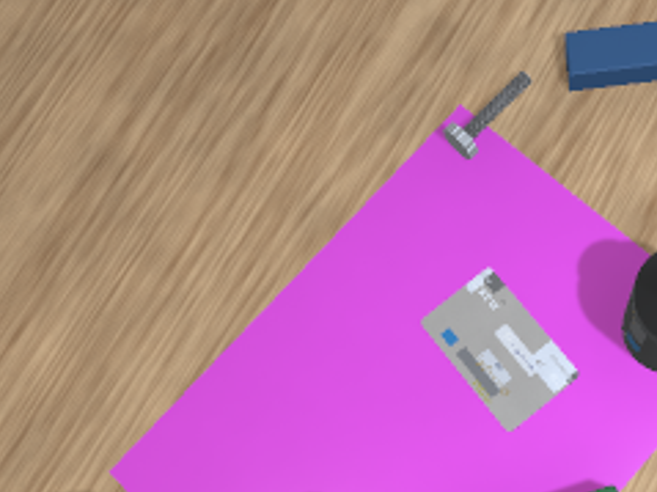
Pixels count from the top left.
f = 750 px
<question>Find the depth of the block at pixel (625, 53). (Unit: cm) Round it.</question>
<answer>approx. 44 centimeters</answer>
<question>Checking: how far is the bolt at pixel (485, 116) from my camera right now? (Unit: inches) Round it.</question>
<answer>approx. 18 inches</answer>
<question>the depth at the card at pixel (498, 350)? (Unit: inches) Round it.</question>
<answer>approx. 17 inches</answer>
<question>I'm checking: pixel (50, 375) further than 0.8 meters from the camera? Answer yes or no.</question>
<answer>no</answer>
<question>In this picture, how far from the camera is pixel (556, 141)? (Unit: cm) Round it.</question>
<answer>approx. 46 centimeters</answer>
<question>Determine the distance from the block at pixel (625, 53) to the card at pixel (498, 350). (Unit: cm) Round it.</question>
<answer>approx. 20 centimeters</answer>
